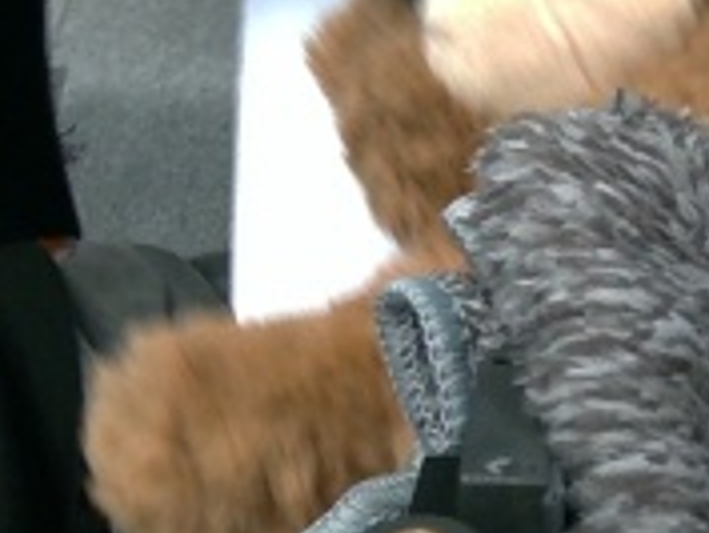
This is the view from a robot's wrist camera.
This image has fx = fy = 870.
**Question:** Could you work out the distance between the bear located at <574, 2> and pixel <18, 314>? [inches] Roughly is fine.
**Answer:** Around 11 in.

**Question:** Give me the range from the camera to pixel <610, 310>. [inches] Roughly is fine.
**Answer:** Around 3 in.

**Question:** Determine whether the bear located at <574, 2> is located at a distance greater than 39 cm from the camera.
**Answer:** Nope.

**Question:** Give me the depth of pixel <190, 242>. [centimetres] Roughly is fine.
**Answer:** Around 128 cm.

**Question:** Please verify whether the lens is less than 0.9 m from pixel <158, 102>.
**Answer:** Nope.

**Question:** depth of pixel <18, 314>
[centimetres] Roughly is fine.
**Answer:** Around 39 cm.

